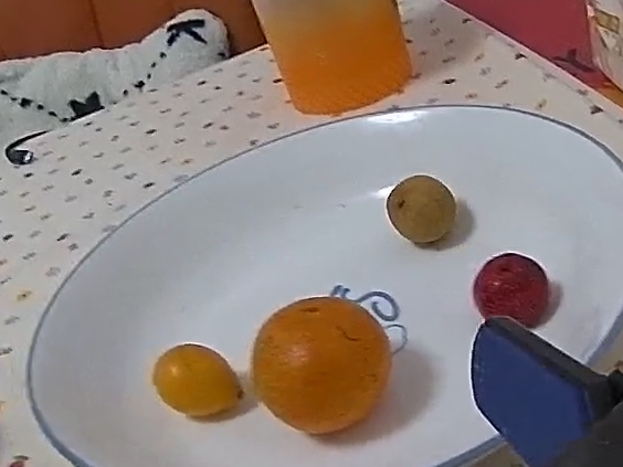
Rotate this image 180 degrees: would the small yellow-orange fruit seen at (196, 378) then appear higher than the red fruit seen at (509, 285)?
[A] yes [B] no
[A] yes
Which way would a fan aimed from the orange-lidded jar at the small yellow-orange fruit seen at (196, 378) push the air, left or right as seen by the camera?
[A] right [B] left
[B] left
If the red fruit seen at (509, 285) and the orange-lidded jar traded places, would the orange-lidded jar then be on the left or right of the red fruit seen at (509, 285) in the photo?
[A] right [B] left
[A] right
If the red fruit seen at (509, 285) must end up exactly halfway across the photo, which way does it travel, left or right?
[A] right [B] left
[B] left
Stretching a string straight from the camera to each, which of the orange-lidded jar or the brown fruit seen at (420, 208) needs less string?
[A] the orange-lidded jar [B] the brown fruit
[B] the brown fruit
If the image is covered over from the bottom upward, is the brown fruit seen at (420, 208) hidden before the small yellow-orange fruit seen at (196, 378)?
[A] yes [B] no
[B] no
